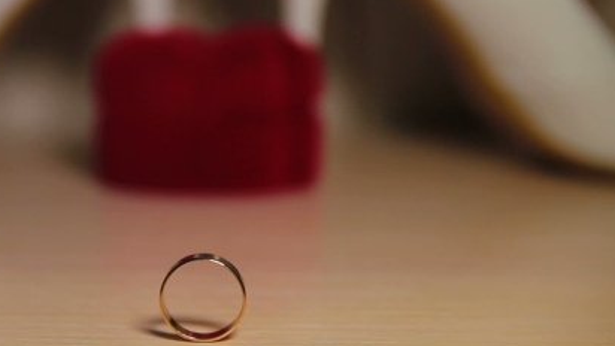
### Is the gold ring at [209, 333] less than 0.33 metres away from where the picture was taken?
yes

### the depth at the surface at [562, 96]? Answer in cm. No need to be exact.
31 centimetres

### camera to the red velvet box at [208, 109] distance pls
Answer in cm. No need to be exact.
29 centimetres

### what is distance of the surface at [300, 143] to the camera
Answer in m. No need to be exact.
0.31 metres

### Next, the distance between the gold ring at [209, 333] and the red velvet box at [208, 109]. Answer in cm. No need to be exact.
11 centimetres

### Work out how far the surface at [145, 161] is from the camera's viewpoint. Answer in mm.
303 millimetres

